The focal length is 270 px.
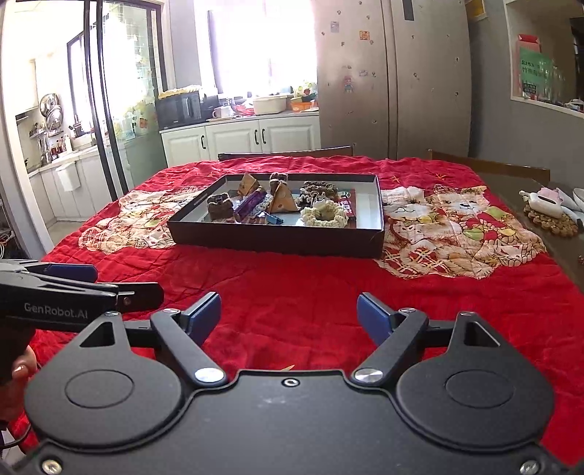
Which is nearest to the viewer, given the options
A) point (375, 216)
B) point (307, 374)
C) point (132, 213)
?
point (307, 374)

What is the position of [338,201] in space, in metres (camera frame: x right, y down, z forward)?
(0.083, -0.047, 0.455)

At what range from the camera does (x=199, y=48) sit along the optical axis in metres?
1.963

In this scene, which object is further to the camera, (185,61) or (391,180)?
(185,61)

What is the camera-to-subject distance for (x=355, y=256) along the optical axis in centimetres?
34.4

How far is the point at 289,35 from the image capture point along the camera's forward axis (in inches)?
74.67

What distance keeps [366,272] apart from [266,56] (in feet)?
7.692

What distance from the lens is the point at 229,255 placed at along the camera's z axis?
1.233 ft

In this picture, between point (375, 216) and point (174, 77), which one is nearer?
point (375, 216)

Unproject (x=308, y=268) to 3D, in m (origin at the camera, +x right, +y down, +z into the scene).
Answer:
(0.023, 0.048, 0.336)

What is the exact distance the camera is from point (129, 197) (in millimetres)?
621

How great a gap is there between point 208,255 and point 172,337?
321 mm

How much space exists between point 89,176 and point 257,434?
3.022 meters

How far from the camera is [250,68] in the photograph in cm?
211.1

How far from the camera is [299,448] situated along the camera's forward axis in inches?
1.40

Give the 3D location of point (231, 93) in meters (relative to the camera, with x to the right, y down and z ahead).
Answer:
(-0.521, -1.204, 2.161)

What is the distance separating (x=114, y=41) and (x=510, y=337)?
2.775m

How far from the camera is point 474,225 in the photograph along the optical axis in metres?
0.377

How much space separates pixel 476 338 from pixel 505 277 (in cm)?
29.1

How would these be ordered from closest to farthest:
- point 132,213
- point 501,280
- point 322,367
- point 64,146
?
1. point 322,367
2. point 501,280
3. point 132,213
4. point 64,146

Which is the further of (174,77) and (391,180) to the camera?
(174,77)

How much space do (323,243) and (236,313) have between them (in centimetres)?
14.1

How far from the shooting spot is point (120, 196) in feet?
6.071
